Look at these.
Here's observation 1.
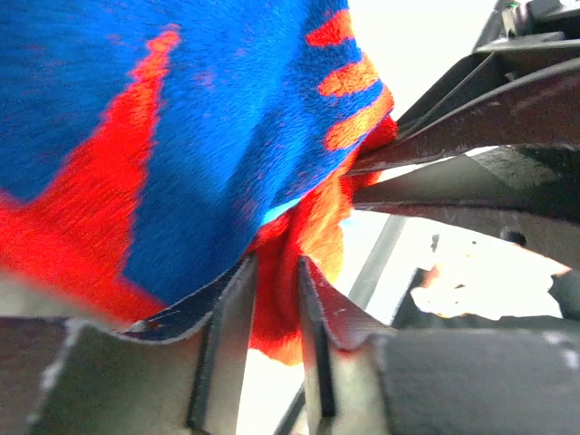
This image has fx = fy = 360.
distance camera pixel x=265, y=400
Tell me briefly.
268 millimetres from the camera.
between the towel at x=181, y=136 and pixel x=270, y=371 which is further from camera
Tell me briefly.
Pixel x=270, y=371, I'd say.
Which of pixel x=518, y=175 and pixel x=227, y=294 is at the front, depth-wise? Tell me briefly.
Pretty sure it's pixel x=227, y=294.
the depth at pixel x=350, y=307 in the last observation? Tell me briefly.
It's about 90 millimetres away.
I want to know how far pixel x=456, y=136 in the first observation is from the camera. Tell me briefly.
It's roughly 121 millimetres from the lens.
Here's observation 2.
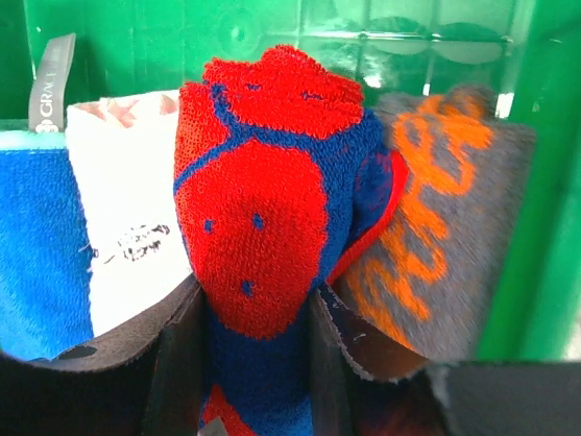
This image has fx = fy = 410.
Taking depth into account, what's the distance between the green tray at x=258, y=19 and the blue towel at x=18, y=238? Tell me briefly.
roughly 129 millimetres
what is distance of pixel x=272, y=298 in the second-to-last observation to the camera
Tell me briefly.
Its depth is about 158 millimetres.
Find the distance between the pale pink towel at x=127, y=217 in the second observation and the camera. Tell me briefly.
It's about 145 millimetres away.
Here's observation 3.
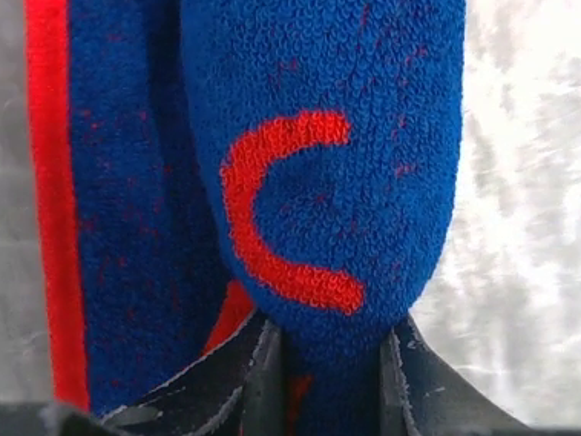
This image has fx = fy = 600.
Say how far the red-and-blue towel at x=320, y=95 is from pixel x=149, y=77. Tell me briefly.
About 40 millimetres apart.
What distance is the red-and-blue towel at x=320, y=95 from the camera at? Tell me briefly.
105 millimetres from the camera.
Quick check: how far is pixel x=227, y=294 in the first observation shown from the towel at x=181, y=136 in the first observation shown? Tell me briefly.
Straight line: 47 millimetres.
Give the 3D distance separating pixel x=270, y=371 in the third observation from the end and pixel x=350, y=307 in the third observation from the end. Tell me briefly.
The distance is about 181 millimetres.
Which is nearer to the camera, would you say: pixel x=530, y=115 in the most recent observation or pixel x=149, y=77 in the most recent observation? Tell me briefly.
Closer: pixel x=149, y=77 in the most recent observation
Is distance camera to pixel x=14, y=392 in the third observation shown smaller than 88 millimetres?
no
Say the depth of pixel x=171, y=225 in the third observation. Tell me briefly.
About 132 millimetres from the camera.
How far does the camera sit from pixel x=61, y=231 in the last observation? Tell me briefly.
That's 129 millimetres.
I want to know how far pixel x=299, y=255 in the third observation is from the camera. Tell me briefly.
I'd estimate 113 millimetres.
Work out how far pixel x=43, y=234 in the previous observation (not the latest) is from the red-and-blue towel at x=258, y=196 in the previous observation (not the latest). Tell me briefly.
I get 100 millimetres.
